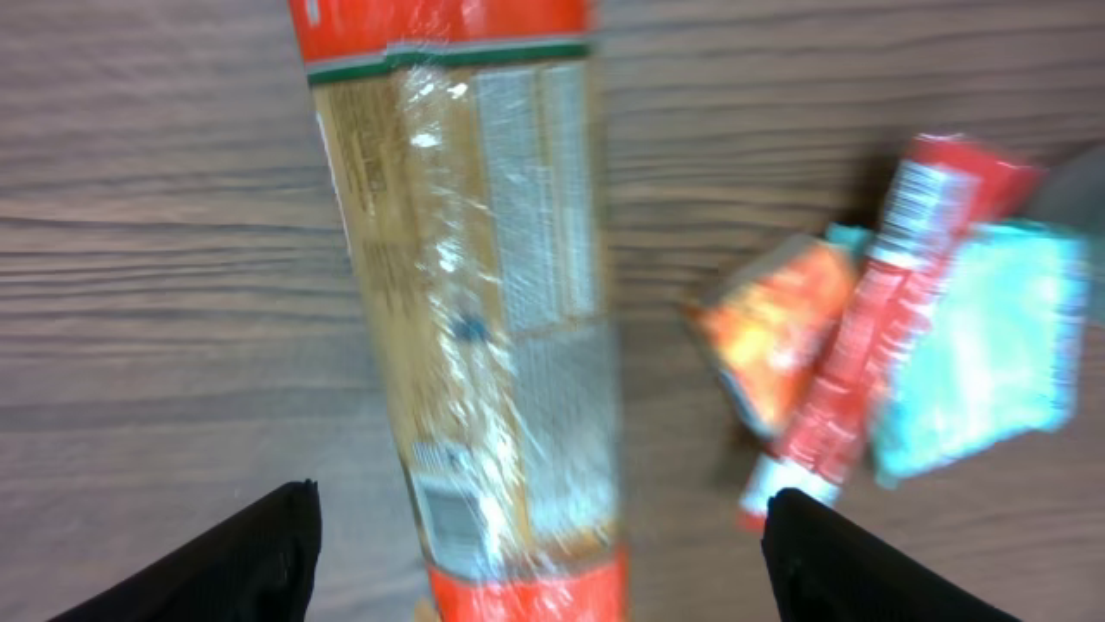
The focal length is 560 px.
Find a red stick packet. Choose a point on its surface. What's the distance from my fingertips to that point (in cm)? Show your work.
Where the fingertips would meet: at (546, 514), depth: about 9.5 cm
Red stick packet: at (960, 184), depth: about 17.7 cm
Forward = object depth - fingertip depth = 17.7 - 9.5 = 8.2 cm
Right of the fingertips: about 13.2 cm
Down from the fingertips: about -7.5 cm
Straight-line distance = sqrt(forward^2 + right^2 + down^2) = sqrt(8.2^2 + 13.2^2 + (-7.5)^2) = 17.3 cm
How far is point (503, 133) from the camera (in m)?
0.152
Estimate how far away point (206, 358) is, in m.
0.200
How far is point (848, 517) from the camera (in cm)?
27.1
